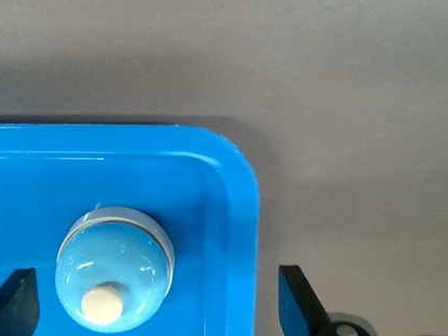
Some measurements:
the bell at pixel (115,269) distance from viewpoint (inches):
8
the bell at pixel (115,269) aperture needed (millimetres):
61
